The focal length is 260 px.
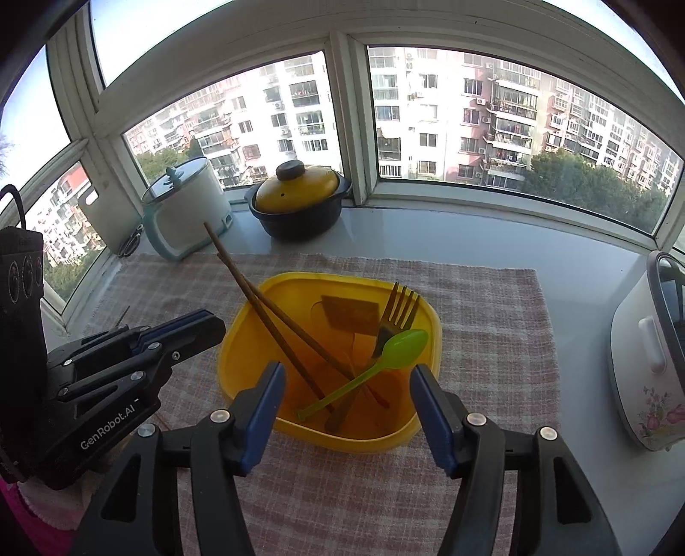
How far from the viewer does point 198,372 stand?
316 millimetres

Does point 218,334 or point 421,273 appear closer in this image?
point 218,334

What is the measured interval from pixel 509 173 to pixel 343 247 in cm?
37.8

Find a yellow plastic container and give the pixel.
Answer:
[240, 342]

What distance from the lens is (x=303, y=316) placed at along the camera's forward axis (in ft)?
0.77

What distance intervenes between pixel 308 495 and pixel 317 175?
0.45 m

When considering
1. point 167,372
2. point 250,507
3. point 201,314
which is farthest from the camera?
point 250,507

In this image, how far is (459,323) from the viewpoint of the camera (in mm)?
313

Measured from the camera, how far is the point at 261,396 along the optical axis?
0.296 feet

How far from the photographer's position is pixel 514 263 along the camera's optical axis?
0.37 meters

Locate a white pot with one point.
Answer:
(647, 364)

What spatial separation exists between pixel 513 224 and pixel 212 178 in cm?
60.8

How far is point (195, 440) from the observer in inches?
2.49

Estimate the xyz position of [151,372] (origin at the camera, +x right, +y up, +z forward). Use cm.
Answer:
(-9.1, -3.5, 9.6)

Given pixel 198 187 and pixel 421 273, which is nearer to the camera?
pixel 421 273

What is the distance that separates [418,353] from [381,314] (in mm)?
49

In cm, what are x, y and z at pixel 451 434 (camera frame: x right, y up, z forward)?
(3.4, -4.4, 7.1)

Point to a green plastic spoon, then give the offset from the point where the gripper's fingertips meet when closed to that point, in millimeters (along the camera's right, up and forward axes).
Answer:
(385, 355), offset (30, -8, 65)

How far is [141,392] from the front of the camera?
0.270ft

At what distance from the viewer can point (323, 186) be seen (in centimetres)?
39.7

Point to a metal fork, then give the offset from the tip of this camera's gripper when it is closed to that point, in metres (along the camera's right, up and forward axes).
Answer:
(394, 317), offset (0.037, 0.021, 0.069)
